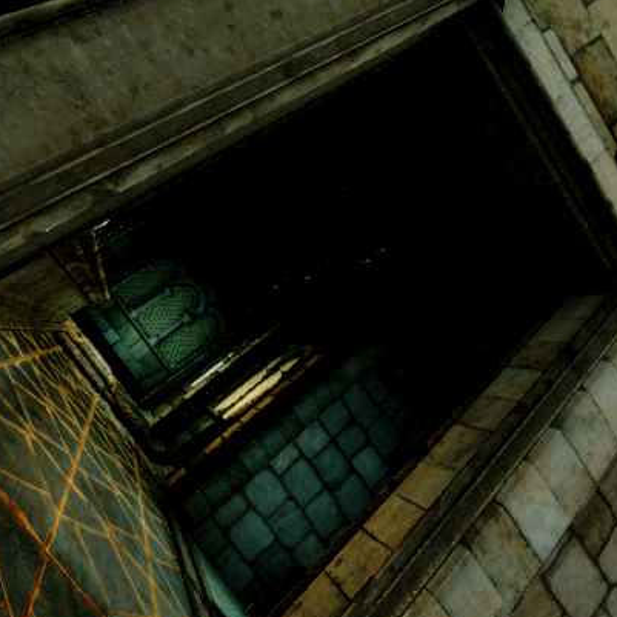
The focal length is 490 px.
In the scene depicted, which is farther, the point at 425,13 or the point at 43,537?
the point at 425,13

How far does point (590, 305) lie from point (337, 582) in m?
2.78

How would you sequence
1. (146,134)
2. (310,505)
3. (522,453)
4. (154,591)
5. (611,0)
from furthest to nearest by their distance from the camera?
(310,505)
(611,0)
(154,591)
(522,453)
(146,134)

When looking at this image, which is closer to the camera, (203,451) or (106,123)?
(106,123)

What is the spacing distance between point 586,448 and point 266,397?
474cm

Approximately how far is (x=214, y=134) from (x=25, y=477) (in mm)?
1967

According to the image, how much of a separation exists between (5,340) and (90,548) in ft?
7.77

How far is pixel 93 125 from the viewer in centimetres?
209

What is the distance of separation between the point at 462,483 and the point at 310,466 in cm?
396

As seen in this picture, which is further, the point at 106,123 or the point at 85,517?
the point at 85,517

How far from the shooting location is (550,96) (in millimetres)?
3335

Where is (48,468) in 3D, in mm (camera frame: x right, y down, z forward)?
(-1505, 907, 3211)

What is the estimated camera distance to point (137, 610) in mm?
2973

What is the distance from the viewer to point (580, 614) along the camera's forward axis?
3.94 metres

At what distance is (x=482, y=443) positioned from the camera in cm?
333

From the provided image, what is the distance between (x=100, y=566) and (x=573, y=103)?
433 centimetres

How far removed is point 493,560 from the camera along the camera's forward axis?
2.98 meters

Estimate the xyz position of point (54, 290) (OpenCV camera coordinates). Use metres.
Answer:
(-2.77, -0.26, 5.76)

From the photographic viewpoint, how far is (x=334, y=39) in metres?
2.61

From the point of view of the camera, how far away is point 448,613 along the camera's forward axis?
286cm

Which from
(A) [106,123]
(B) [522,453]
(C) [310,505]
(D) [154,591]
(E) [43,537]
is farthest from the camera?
(C) [310,505]

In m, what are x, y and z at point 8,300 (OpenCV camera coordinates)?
(-2.54, -0.11, 4.52)

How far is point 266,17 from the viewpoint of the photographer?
2.36 meters
